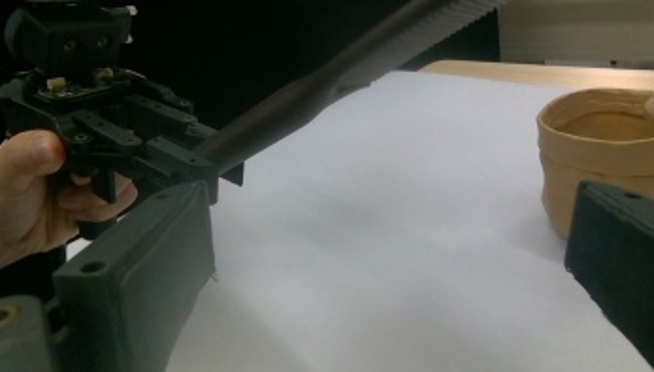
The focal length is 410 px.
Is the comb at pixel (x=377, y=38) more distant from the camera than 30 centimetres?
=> no
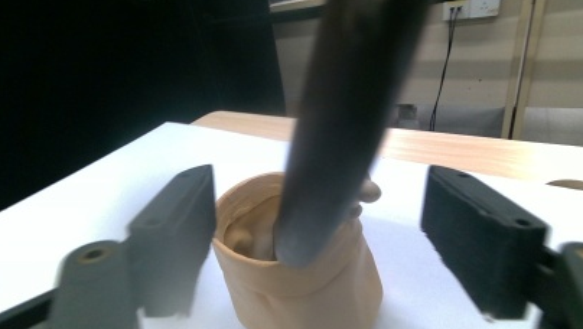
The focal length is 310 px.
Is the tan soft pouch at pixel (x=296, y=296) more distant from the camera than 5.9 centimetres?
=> yes
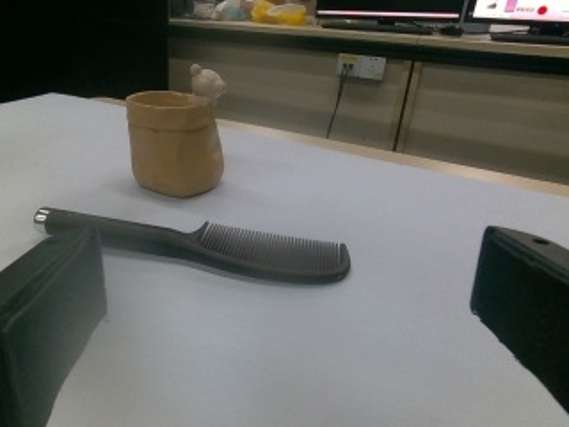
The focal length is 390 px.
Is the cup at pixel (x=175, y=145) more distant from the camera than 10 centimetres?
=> yes
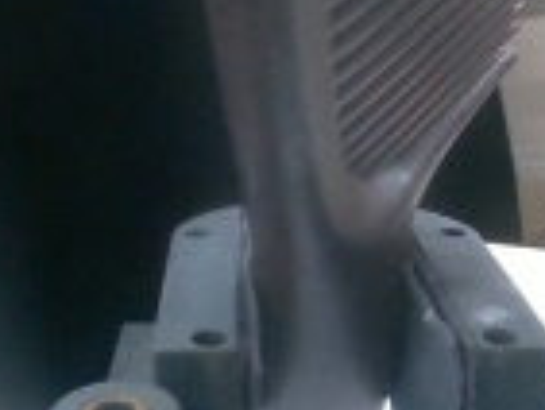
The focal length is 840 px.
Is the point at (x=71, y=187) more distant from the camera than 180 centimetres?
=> no
